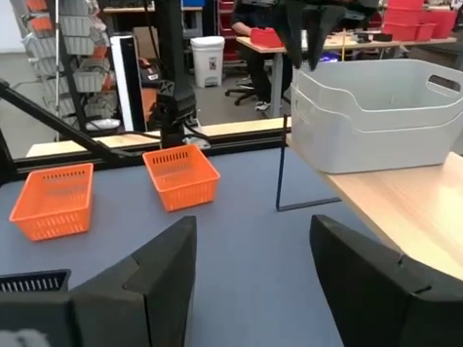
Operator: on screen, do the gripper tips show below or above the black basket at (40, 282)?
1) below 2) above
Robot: 2)
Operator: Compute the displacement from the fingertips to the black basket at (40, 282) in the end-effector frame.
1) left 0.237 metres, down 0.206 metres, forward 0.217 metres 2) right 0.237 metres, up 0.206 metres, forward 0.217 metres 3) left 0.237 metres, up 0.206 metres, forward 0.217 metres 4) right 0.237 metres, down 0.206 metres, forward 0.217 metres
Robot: 1)
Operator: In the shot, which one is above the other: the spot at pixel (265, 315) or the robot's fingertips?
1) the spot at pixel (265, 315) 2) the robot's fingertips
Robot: 2)
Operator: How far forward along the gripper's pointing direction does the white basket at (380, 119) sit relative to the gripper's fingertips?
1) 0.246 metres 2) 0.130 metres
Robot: 1)
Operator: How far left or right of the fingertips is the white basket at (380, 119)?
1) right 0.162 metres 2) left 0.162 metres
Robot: 1)
